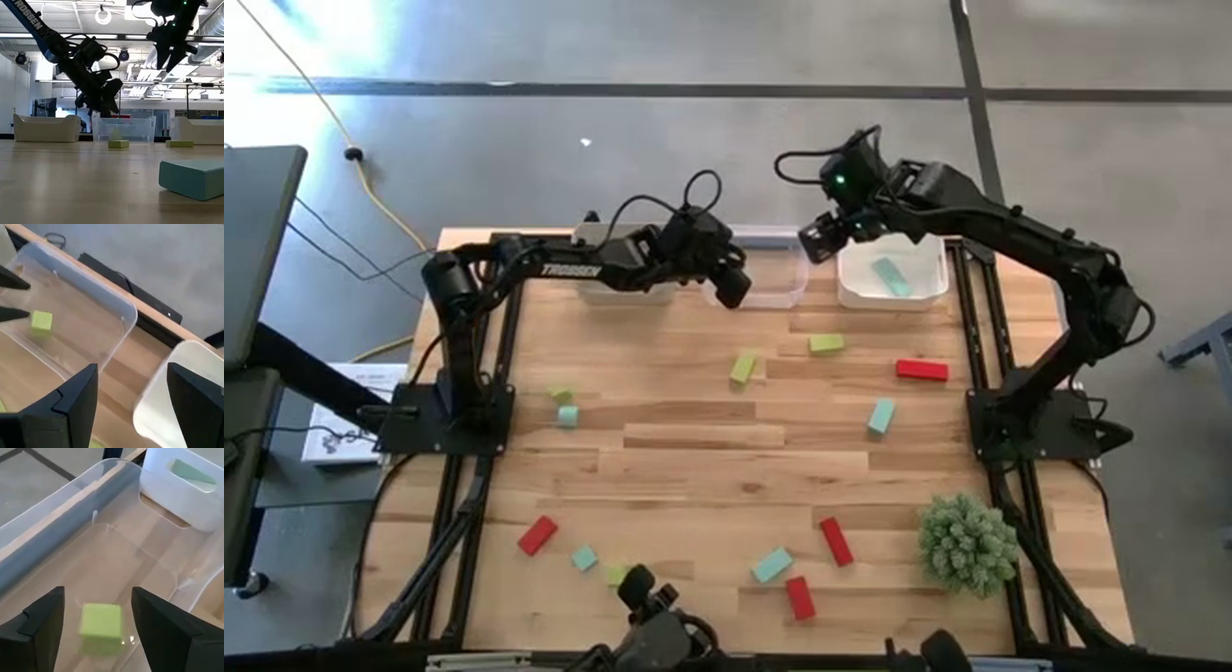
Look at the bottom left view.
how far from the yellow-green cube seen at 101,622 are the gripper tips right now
5.8 centimetres
